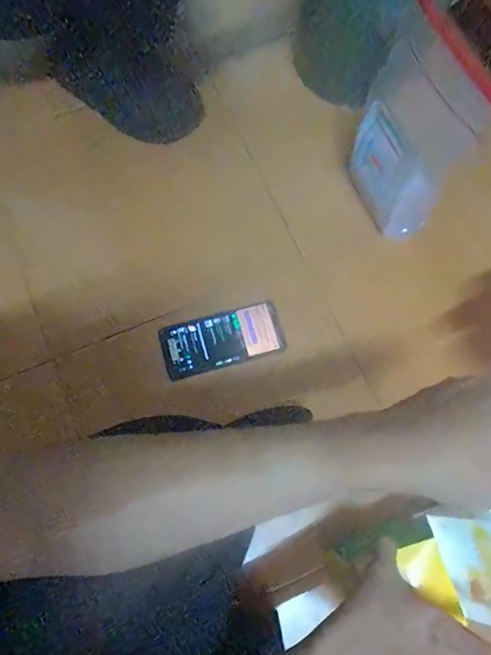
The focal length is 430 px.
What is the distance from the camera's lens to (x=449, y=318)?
705mm

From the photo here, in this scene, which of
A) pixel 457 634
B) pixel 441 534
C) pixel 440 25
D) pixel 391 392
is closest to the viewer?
pixel 457 634

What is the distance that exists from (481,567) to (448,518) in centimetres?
5.3

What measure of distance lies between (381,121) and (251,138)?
0.21 m

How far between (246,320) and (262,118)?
13.58 inches

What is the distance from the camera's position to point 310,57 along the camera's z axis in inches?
25.84

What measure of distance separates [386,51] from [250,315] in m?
0.39

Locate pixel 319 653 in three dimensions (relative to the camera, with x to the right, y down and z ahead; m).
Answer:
(0.064, 0.281, 0.347)

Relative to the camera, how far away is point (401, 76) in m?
0.62

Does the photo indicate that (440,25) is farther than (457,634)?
Yes

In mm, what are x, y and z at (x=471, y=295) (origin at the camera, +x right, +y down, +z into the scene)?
(349, -45, 686)

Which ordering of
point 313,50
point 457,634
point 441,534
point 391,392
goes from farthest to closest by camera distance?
point 391,392 → point 313,50 → point 441,534 → point 457,634

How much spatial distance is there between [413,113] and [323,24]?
17.1 cm

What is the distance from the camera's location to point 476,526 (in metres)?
0.44

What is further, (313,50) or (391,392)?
(391,392)

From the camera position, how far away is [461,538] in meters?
0.45

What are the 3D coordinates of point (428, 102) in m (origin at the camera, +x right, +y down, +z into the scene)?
(0.247, -0.300, 0.621)

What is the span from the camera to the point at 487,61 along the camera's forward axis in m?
0.63

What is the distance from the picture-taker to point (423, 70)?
0.61m

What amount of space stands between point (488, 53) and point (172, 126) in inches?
19.41

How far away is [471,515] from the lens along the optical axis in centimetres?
45.3

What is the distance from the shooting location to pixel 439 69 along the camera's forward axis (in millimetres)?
600

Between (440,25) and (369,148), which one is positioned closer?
(440,25)
